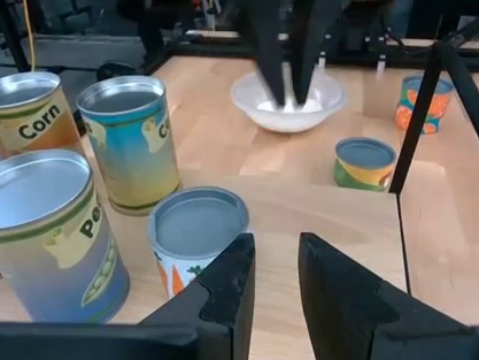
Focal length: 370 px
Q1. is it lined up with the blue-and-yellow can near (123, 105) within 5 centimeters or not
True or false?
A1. false

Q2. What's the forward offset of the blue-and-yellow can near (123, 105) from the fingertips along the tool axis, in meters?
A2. 0.193 meters

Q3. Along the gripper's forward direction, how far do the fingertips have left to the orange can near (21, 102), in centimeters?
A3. 18.6 centimeters

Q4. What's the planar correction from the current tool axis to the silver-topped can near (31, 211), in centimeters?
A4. 11.7 centimeters left; 2.3 centimeters down

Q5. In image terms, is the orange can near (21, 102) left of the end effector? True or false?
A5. true

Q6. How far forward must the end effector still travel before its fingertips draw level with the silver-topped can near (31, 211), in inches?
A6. 3.0 inches

